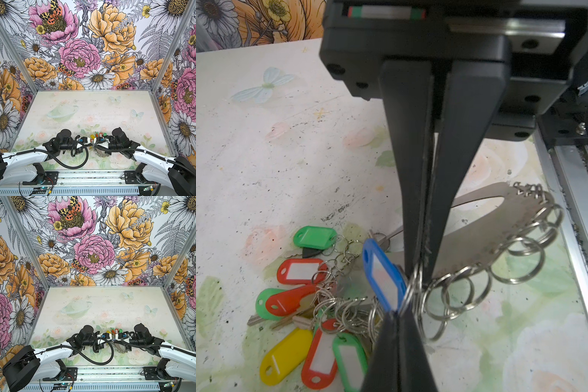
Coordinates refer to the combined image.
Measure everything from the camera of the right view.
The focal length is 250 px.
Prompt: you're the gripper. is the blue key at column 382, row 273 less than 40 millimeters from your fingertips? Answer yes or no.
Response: Yes.

